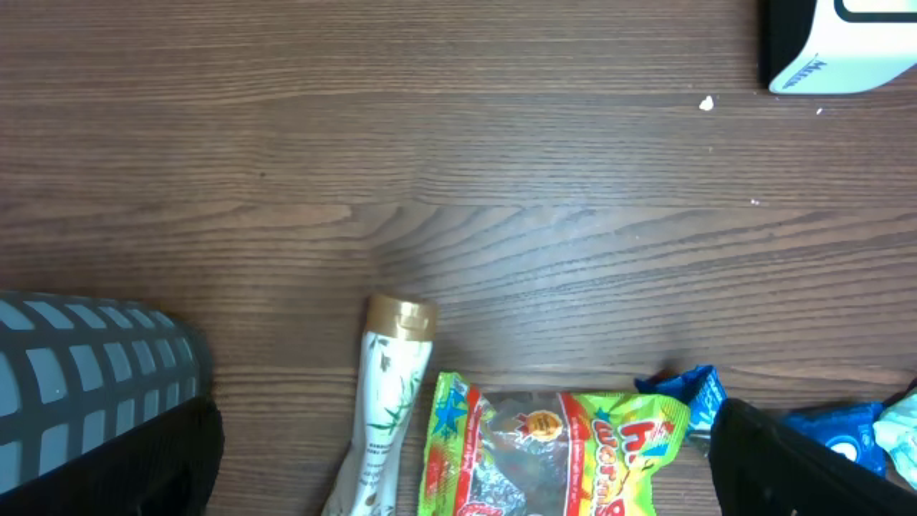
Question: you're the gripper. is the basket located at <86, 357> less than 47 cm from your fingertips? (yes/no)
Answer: yes

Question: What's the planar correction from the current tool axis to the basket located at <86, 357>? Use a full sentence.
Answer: The gripper should go 17.1 cm to the left and 6.1 cm down.

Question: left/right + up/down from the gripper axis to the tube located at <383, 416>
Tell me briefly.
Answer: It's 4.9 cm to the left and 14.6 cm down.

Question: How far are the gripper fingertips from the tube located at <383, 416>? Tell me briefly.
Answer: 21.5 cm in a straight line.

